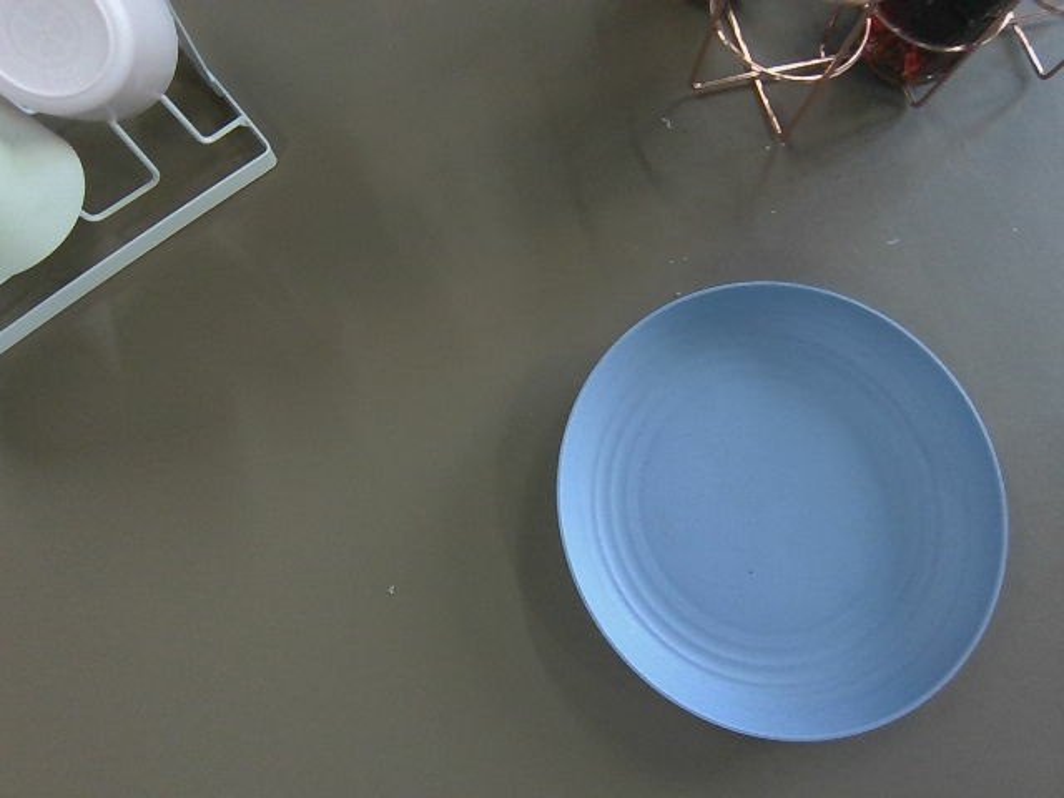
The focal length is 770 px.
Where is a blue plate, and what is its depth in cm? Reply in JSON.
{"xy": [782, 491], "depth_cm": 40.7}
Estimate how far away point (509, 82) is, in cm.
45.3
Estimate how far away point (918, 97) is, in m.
0.47
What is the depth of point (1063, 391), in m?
0.43
